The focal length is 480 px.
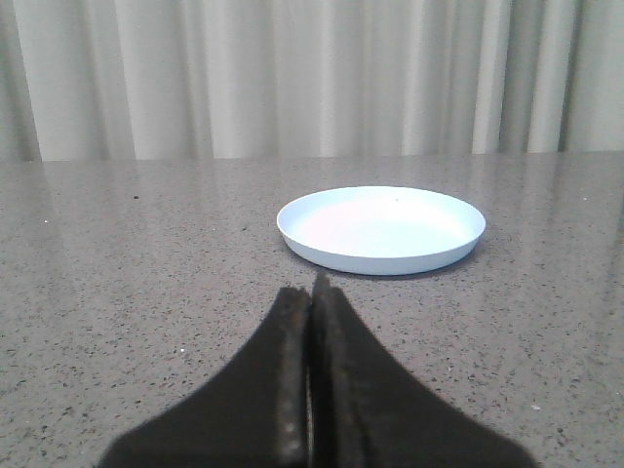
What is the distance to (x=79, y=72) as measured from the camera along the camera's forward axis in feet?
2.445

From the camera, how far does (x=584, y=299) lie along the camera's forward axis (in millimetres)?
324

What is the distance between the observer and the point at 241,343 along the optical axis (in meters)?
0.287

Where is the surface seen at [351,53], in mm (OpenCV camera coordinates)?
(58, -238, 716)

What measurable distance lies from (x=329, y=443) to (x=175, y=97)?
2.427 ft

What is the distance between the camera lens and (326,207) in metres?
0.499

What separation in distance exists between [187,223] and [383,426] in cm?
44.5

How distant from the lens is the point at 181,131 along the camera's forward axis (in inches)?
30.35

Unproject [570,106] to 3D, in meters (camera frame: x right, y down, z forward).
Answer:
(0.403, -0.165, 0.753)

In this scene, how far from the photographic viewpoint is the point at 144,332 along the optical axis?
0.988 ft

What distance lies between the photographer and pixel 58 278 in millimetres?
377

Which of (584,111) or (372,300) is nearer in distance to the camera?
(372,300)

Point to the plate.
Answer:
(379, 229)

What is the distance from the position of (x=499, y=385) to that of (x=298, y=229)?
0.244 m

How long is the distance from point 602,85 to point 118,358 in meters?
0.761

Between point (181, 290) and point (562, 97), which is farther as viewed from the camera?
point (562, 97)

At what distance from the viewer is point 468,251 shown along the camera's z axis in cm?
38.2

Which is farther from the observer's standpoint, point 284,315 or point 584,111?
point 584,111
